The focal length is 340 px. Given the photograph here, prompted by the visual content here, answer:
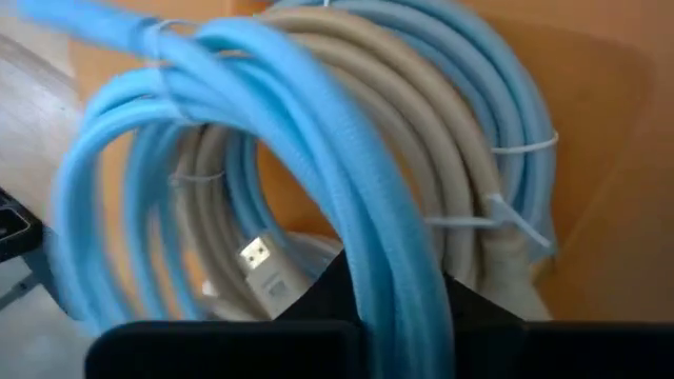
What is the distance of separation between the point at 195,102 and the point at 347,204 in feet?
0.166

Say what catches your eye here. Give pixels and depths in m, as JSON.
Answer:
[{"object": "USB plug", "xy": [255, 256], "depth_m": 0.127}]

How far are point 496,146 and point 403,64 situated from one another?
0.045 meters

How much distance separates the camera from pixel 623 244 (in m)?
0.123

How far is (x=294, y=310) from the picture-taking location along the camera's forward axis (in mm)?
62

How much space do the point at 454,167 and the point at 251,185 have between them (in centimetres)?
8.7

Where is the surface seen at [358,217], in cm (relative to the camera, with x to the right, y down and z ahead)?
(0.4, 0.5, 6.8)

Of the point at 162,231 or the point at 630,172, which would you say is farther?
the point at 162,231

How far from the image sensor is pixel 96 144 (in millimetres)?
106

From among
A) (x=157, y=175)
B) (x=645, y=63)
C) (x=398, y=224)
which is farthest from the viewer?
(x=157, y=175)

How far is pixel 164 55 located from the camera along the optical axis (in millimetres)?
82

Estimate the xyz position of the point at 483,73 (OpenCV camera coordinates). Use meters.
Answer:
(0.048, -0.040, 0.112)

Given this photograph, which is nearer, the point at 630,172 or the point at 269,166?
the point at 630,172

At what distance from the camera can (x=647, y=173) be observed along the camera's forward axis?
0.113 m

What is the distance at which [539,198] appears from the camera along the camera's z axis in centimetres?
11.6

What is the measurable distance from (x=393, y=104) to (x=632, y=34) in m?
0.075

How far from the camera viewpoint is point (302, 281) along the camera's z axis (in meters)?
0.122

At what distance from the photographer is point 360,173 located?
0.217ft
